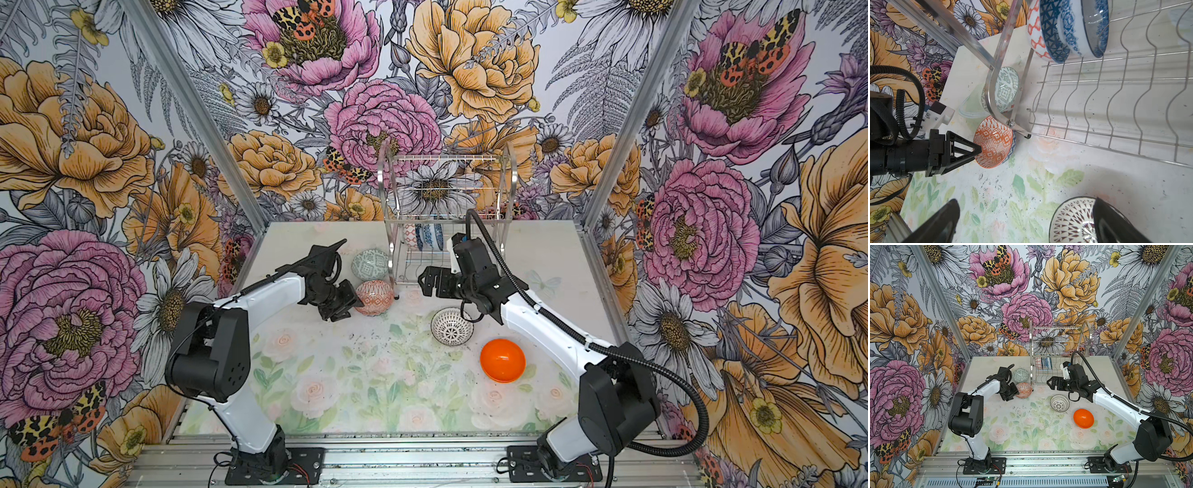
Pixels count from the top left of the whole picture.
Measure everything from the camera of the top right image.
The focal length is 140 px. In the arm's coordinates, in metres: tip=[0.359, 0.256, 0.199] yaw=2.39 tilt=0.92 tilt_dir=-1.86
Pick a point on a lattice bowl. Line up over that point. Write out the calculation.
Lattice bowl: pixel (1072, 223)
Going straight down, the gripper lands at: (1075, 188)
Error right in the image: about -0.007 m
Error up in the image: about -0.049 m
Image right, in the arm's axes = (cos(yaw), sin(yaw)) = (cos(2.39), sin(2.39)) = (-0.731, 0.683)
Image up, in the arm's axes = (-sin(yaw), cos(yaw)) = (-0.683, -0.731)
Move = error right * image right + error up * image up = -0.007 * (-0.731, 0.683) + (-0.049) * (-0.683, -0.731) = (0.039, 0.031) m
Goal = tip + move = (0.359, 0.256) + (0.039, 0.031) = (0.398, 0.287) m
Distance to move = sqrt(0.039^2 + 0.031^2) = 0.050 m
Lined up to begin with (within 0.02 m)? 0.050 >= 0.02, so no
